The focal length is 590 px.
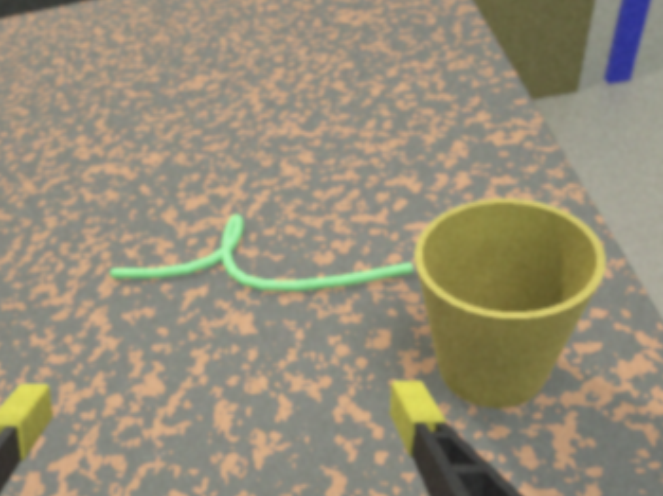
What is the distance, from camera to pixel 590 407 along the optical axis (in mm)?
289

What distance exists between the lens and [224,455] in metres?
0.29

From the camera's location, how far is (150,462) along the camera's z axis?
0.940 ft

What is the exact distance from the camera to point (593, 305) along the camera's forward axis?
336mm

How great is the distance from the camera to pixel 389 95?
21.18 inches

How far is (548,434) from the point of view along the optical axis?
0.921 ft

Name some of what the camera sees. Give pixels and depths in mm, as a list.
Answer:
- cup [504, 277]: 308 mm

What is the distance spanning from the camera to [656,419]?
28.2cm

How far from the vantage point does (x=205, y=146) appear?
1.692 ft
